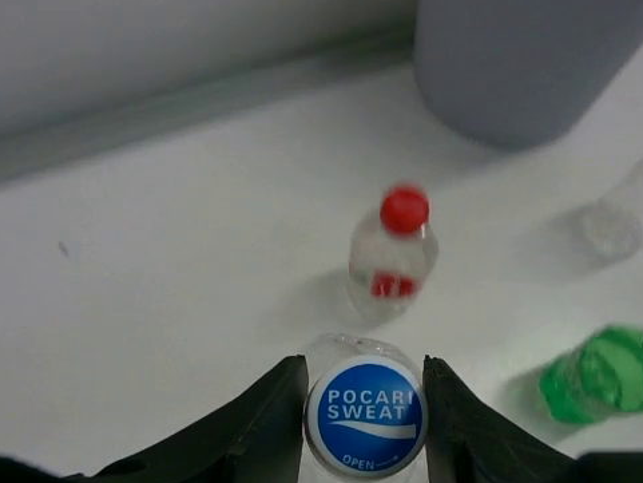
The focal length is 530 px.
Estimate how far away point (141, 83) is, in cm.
51.4
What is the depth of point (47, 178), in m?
0.471
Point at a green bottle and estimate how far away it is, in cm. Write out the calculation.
Pixel: (627, 368)
Endpoints: (613, 325), (633, 412)
Span in pixels = sqrt((633 - 613)**2 + (412 - 325)**2) = 89 px
Physical span ~ 5.9 cm
Depth = focal length * physical span / span in pixels = 530 * 5.9 / 89 = 35.1 cm
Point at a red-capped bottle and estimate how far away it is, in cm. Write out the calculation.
Pixel: (393, 248)
Endpoints: (354, 231), (428, 274)
Span in pixels = sqrt((428 - 354)**2 + (274 - 231)**2) = 86 px
Physical span ~ 6.0 cm
Depth = focal length * physical span / span in pixels = 530 * 6.0 / 86 = 37.0 cm
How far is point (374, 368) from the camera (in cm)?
12.8
